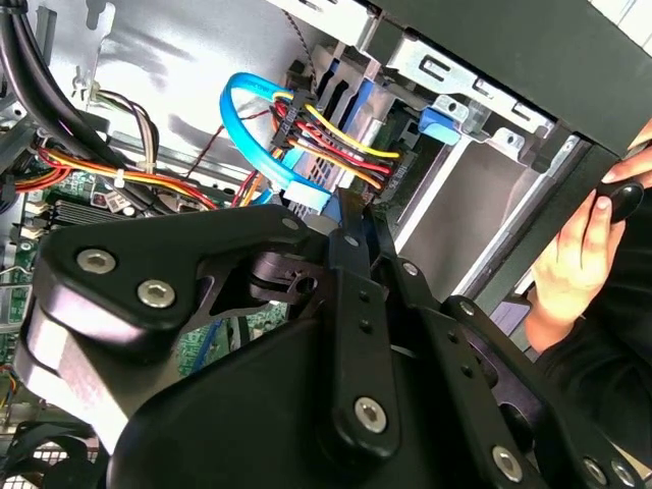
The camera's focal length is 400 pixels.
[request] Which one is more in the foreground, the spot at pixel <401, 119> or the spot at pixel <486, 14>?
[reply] the spot at pixel <486, 14>
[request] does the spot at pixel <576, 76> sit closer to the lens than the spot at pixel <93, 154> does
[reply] yes
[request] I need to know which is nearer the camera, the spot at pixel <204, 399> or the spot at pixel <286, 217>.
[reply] the spot at pixel <204, 399>
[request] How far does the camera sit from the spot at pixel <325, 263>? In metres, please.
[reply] 0.112 metres
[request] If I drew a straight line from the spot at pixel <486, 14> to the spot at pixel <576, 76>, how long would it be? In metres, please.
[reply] 0.049 metres
